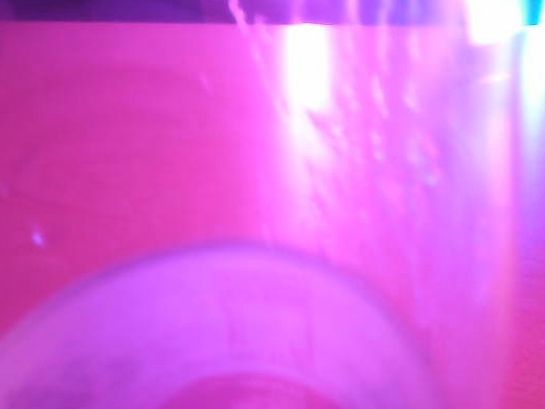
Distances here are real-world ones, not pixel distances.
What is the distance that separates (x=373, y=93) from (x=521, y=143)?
148 mm

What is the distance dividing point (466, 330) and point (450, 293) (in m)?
0.026

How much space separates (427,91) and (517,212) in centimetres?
19.8

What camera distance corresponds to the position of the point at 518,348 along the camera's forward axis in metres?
0.214

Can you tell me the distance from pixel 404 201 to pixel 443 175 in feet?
0.141

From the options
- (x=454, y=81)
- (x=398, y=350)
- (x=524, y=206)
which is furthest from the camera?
(x=454, y=81)

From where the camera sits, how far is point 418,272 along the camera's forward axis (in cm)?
26.6

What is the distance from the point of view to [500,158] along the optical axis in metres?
0.351

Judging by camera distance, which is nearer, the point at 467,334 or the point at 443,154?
the point at 467,334

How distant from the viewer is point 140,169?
0.372m

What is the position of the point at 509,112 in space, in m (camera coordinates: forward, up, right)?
(0.411, 0.078, 0.202)

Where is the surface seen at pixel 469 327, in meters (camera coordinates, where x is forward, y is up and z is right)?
(0.230, -0.060, 0.095)

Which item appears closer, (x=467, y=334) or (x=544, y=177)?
(x=467, y=334)

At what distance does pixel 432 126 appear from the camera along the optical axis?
1.323ft

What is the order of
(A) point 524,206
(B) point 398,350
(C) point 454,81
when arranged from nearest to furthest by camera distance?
(B) point 398,350 < (A) point 524,206 < (C) point 454,81

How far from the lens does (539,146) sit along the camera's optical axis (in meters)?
0.362

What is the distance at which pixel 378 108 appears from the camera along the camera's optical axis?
43.8 centimetres

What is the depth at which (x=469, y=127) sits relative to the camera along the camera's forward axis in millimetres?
394

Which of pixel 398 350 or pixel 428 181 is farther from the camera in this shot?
pixel 428 181

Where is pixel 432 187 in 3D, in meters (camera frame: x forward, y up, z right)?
(0.332, 0.012, 0.111)

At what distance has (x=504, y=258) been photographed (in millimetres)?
264

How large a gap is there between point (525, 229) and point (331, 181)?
128mm

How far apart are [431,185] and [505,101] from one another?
15.4cm
